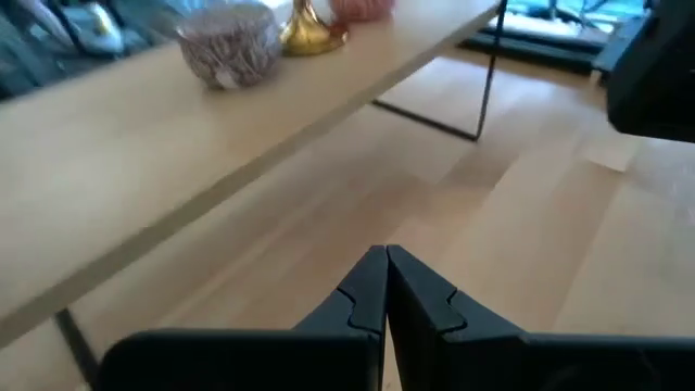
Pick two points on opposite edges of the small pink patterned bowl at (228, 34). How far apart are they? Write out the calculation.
Physical size: about 6.0 cm
Edges: (182, 55), (278, 38)
Size in the image = sqrt((278 - 182)^2 + (55 - 38)^2) = 97 px
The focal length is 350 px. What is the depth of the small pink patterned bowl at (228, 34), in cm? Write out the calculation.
Distance = focal length * physical size / size in the image = 350 * 6.0 / 97 = 21.6 cm
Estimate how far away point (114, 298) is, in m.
0.298
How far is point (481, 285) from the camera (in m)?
0.279
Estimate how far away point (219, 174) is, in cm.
17.0
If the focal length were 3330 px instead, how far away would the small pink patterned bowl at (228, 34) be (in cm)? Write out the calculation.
Distance = focal length * physical size / size in the image = 3330 * 6.0 / 97 = 206.0 cm
